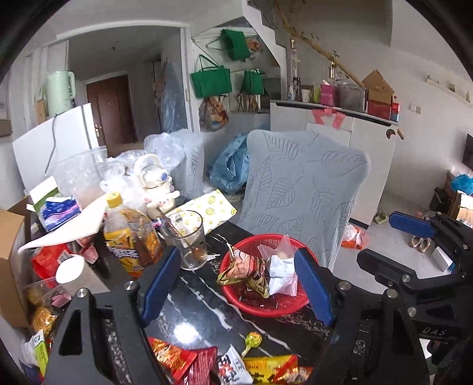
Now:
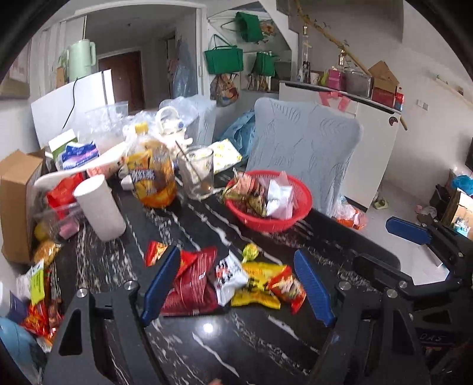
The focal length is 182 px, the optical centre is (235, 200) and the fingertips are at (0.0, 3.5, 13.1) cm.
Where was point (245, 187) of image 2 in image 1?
[244, 271]
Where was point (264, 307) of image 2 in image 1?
out of view
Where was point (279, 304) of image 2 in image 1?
out of view
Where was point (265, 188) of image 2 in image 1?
[266, 262]
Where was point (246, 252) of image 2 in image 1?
[248, 342]
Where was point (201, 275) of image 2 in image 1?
[204, 376]
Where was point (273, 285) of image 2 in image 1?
[278, 378]
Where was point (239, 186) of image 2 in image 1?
[236, 271]
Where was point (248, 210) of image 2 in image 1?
[248, 290]
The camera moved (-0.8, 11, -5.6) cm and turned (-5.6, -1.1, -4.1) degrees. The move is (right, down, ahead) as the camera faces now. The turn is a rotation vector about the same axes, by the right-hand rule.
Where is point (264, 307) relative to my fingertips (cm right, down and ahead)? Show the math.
Match in image 1: out of view, so can't triangulate
Depth ≈ 23.4 cm
Right of the camera ≈ 4.2 cm
Down from the camera ≈ 15.9 cm
Offset = (right, down, depth) - fingertips = (4.2, 15.9, 23.4) - (0.0, 3.5, 13.1) = (4.2, 12.4, 10.3) cm
Between the fingers? no
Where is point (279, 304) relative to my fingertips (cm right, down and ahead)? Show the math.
Match in image 1: out of view, so can't triangulate
Depth ≈ 22.8 cm
Right of the camera ≈ 6.4 cm
Down from the camera ≈ 15.2 cm
Offset = (right, down, depth) - fingertips = (6.4, 15.2, 22.8) - (0.0, 3.5, 13.1) = (6.4, 11.7, 9.7) cm
Between the fingers? no
